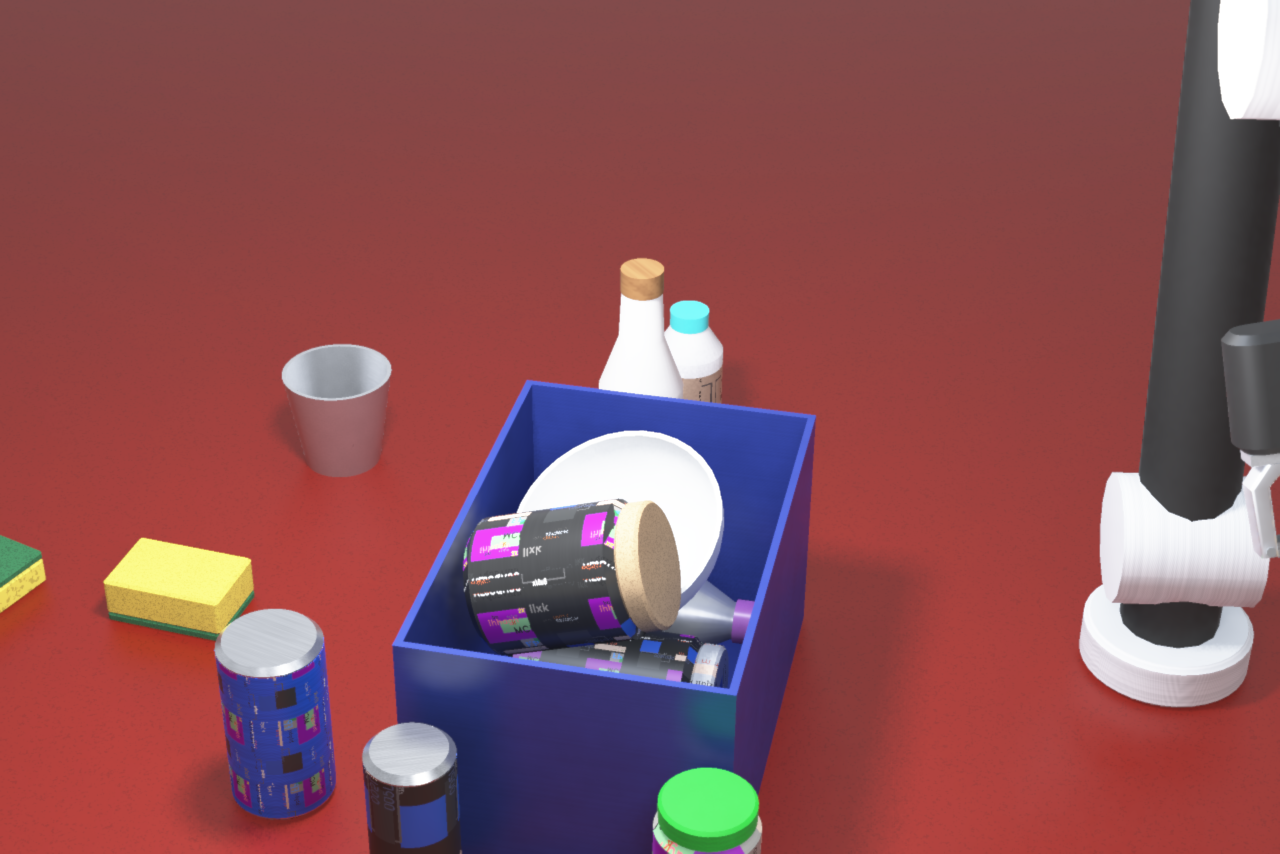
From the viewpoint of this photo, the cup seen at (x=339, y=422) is 1.7m away.
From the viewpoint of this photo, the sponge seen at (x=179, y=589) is 1.5m away.
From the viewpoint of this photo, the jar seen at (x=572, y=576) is 1.3m away.
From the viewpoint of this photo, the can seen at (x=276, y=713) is 1.3m away.
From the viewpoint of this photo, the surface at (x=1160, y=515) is 1.4m away.
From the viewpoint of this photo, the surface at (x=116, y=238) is 2.0m away.
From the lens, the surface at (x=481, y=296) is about 1.9m away.
